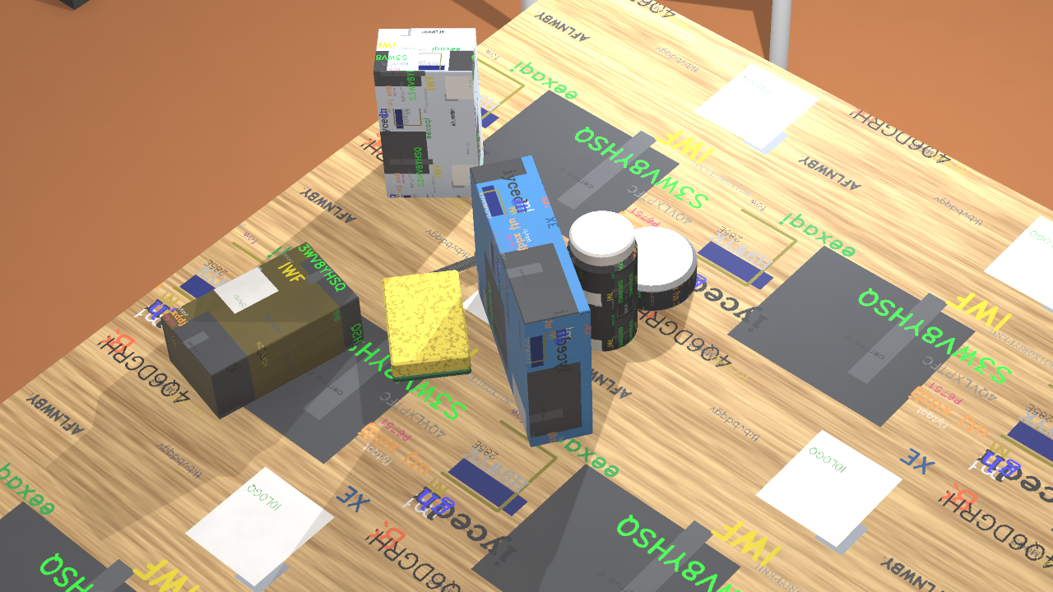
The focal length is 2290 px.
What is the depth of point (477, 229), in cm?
208.1
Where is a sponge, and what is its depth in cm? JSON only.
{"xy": [426, 326], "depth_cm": 210.4}
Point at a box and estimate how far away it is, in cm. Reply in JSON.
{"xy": [429, 111], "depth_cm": 217.1}
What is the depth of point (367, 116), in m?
3.413
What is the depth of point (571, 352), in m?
1.956
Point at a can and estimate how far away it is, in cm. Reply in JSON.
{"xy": [664, 268], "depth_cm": 213.1}
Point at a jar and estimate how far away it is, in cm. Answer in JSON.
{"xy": [607, 275], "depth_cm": 202.9}
